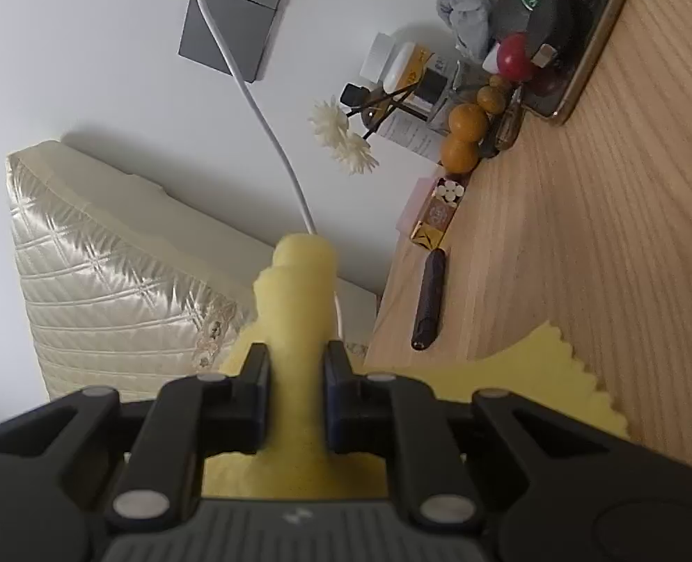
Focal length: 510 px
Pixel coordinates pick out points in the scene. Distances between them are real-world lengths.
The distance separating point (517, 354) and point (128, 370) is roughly 0.605 meters.
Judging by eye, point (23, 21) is 0.439 meters from the camera.
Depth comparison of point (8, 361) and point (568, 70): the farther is point (8, 361).
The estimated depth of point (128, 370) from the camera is 0.641 meters.
